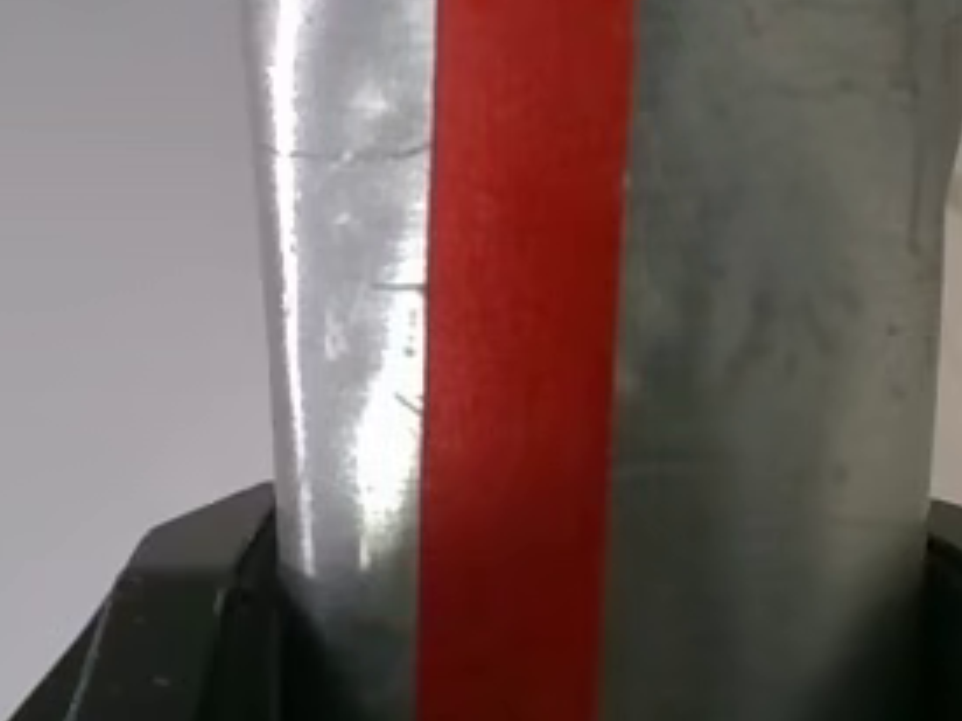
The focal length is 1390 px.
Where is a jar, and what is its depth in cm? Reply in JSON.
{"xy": [596, 309], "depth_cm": 6.9}
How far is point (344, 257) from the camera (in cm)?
7.3
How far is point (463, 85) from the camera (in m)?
0.068
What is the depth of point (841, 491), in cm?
7.3
